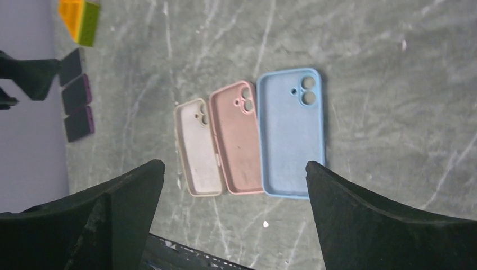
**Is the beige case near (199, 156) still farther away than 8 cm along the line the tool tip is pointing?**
Yep.

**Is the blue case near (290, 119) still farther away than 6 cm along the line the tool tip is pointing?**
Yep.

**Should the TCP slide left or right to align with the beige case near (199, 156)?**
Left, I think.

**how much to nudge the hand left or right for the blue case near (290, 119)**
Should be 0.064 m to the right.

